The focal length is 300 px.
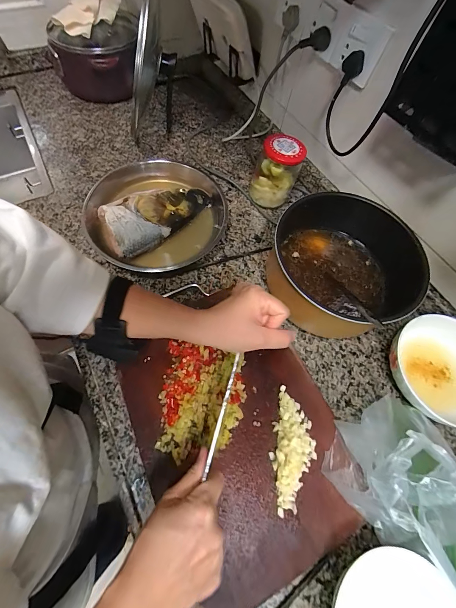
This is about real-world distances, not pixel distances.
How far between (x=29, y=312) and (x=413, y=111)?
1.691 ft

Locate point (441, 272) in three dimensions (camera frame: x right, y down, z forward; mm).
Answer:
(369, -65, 525)

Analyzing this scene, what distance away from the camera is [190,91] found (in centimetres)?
79.9

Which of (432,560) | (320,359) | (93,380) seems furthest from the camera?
(320,359)

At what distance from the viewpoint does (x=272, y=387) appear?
47.3 cm

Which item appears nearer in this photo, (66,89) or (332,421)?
(332,421)

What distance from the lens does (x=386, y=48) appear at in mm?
385

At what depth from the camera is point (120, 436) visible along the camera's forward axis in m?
0.460

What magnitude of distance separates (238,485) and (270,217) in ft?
1.562

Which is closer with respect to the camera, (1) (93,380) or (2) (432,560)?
(2) (432,560)

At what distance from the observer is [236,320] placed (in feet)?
1.102

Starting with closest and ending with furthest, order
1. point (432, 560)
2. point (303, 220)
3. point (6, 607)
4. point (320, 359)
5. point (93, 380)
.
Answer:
point (6, 607) → point (432, 560) → point (93, 380) → point (320, 359) → point (303, 220)

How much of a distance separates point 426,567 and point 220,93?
977mm

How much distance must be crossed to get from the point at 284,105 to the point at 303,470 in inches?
27.94

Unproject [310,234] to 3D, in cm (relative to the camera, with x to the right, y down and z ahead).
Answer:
(16.1, -14.6, 57.1)

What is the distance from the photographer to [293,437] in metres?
0.440

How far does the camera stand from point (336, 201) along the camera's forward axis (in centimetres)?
53.0

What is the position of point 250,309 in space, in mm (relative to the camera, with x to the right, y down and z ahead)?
(25, 0, 339)

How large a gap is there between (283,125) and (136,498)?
76.4 cm

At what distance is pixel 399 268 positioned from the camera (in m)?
0.538

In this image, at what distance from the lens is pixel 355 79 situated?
1.453 feet

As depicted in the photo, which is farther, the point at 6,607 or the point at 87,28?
the point at 87,28

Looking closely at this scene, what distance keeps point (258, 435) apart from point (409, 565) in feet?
0.638
